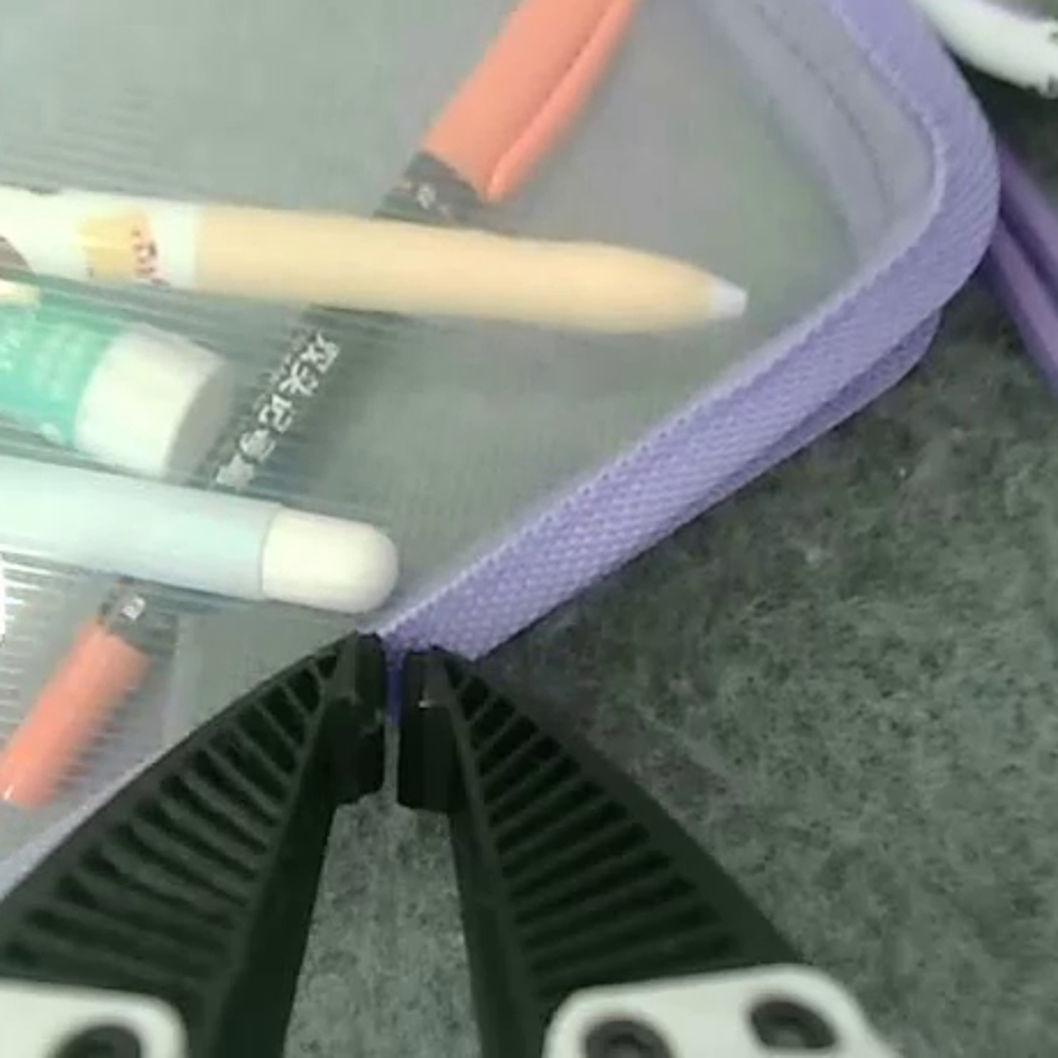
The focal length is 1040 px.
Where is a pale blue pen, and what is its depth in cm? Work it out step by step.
Location: (79, 540)
Edge pixels: (42, 561), (59, 466)
Size in pixels = sqrt((59 - 42)^2 + (561 - 466)^2) = 97 px
Physical size: about 1.2 cm
Depth = focal length * physical size / size in pixels = 1040 * 1.2 / 97 = 12.9 cm
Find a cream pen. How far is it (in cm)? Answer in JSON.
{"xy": [399, 261], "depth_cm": 13.7}
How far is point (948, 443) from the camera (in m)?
0.14
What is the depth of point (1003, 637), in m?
0.14
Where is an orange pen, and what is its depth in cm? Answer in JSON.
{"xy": [529, 81], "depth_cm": 14.2}
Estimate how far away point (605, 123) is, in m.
0.14
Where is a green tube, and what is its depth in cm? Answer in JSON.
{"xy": [8, 367], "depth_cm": 13.4}
